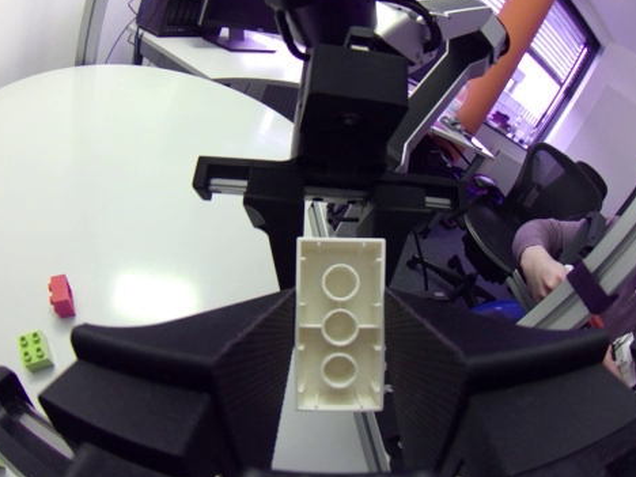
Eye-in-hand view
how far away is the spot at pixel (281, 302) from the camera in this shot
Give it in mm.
92 millimetres.

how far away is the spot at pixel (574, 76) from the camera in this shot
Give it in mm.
2305 millimetres.

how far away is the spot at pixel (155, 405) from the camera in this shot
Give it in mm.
38 millimetres.

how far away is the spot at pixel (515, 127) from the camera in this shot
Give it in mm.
2676 millimetres.

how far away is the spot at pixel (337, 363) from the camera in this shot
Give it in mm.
105 millimetres.

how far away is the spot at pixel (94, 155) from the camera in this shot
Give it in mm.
399 millimetres.

